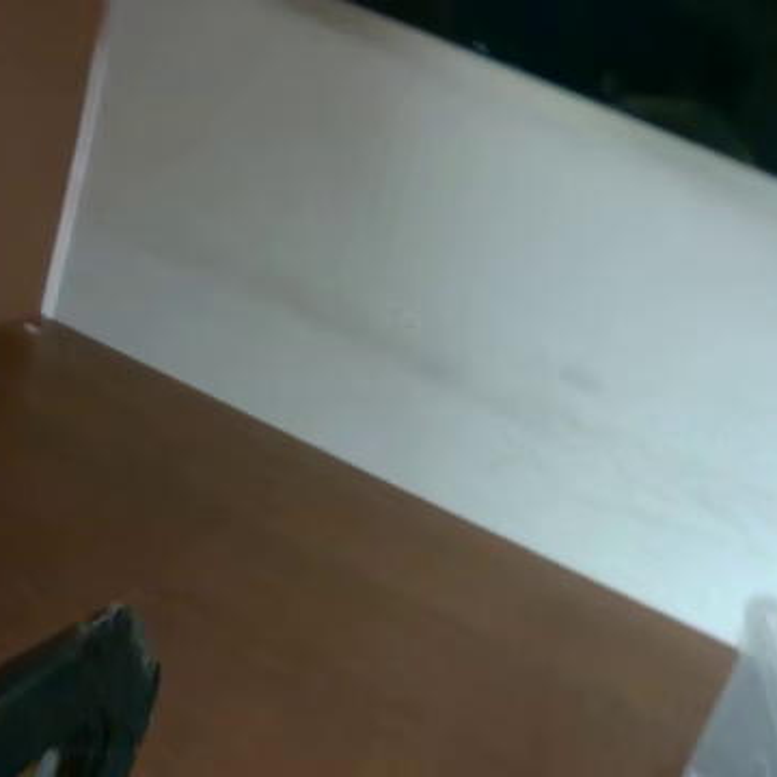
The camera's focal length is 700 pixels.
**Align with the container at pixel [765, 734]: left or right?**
right

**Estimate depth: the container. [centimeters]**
around 35.5 centimeters

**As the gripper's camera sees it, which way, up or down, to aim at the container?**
down

